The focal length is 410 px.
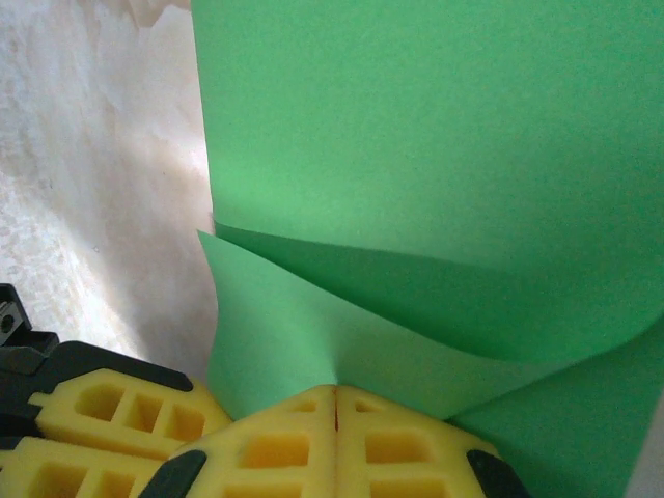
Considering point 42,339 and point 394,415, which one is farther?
point 42,339

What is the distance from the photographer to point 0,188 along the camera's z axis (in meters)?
0.31

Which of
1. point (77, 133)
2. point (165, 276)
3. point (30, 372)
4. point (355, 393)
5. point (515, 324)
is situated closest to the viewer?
point (515, 324)

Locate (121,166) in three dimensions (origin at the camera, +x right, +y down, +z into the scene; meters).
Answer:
(-0.075, -0.031, 0.145)

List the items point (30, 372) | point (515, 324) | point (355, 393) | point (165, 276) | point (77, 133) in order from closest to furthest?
point (515, 324) → point (355, 393) → point (30, 372) → point (165, 276) → point (77, 133)

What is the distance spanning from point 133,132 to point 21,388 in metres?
0.08

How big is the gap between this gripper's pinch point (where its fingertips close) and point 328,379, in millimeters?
7

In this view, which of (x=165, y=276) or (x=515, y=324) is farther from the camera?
(x=165, y=276)

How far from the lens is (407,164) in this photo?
67mm

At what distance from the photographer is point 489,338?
6.5cm

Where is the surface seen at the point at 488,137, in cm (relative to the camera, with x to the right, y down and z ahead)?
(2.2, -1.6, 5.7)

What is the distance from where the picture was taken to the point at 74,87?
0.519 feet

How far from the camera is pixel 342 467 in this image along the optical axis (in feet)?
0.20

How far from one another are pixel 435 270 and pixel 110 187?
0.459ft

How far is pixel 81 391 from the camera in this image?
108 millimetres

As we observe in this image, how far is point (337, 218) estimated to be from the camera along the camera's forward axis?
0.265ft

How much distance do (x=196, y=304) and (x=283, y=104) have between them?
0.249 ft

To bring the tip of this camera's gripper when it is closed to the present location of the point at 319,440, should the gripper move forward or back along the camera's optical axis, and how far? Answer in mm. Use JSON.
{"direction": "back", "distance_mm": 26}

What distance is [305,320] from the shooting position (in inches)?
3.70

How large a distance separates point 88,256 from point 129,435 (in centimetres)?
12.4

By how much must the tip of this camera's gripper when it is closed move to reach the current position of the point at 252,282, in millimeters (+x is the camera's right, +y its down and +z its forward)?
(-21, -28, 12)

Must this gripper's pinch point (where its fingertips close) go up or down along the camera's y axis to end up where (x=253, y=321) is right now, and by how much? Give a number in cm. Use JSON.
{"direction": "up", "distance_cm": 1.7}

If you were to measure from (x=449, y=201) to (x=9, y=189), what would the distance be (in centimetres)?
33.8

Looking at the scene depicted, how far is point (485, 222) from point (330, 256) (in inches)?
1.33

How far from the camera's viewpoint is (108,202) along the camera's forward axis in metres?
0.16

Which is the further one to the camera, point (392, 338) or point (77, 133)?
point (77, 133)

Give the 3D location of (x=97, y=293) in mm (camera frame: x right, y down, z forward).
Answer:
(-118, 20, 204)
